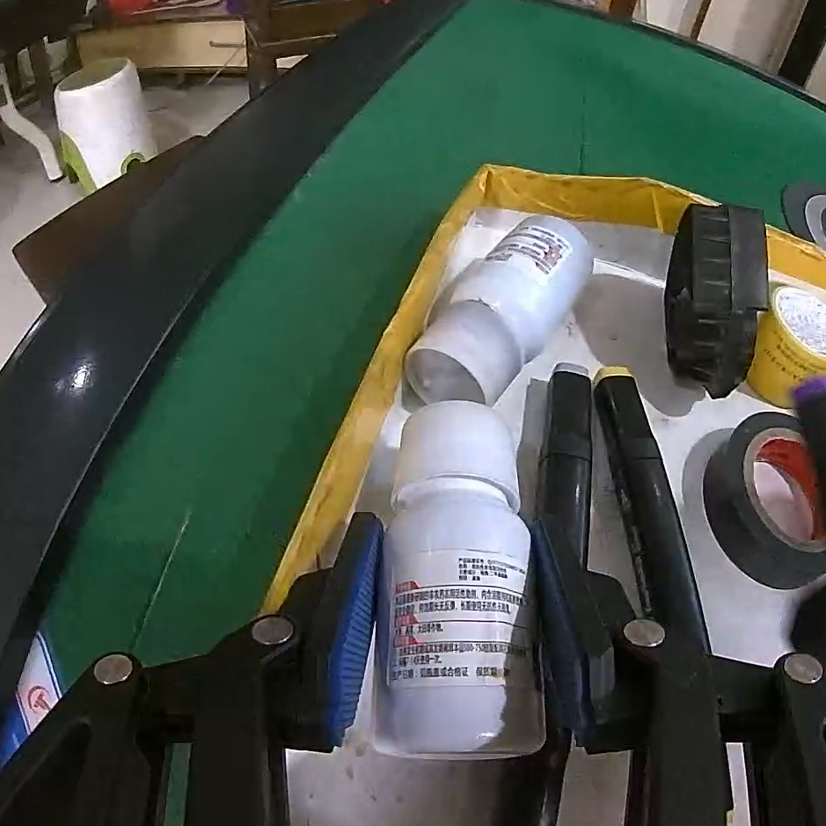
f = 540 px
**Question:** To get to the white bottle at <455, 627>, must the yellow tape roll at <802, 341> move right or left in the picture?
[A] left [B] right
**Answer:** [A] left

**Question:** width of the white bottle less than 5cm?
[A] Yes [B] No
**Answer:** [A] Yes

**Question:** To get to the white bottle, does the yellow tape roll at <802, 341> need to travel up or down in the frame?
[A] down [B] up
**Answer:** [A] down

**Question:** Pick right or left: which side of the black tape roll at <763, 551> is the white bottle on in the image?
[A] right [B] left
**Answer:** [B] left

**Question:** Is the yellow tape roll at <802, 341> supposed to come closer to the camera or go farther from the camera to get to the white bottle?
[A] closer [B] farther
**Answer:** [A] closer

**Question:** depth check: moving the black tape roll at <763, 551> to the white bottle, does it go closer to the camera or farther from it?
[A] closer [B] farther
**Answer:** [A] closer

